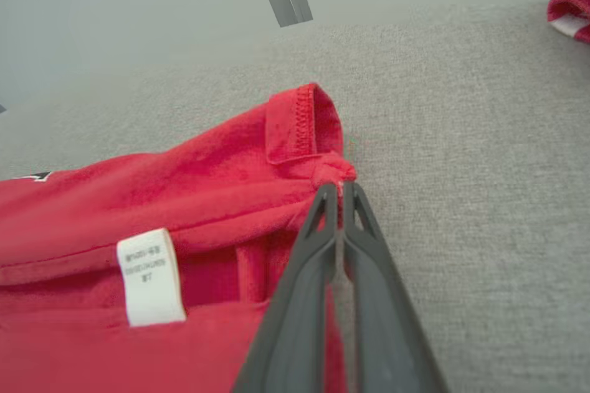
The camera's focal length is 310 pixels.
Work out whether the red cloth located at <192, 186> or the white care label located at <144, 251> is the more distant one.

Probably the red cloth.

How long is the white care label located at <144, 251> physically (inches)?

Roughly 1.3 inches at its longest.

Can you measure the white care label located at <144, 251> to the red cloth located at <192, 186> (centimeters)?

Approximately 3.6 centimeters.

